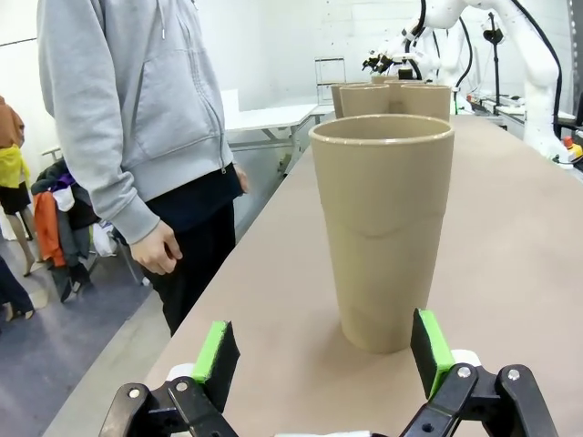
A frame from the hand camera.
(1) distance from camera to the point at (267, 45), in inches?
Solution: About 129.3 inches
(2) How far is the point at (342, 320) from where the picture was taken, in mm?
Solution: About 244 millimetres
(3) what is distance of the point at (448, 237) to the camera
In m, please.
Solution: About 0.365 metres
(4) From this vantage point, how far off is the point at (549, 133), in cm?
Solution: About 84.5 centimetres
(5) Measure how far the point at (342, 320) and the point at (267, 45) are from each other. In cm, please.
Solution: About 368.8 centimetres
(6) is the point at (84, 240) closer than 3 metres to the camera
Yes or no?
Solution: Yes
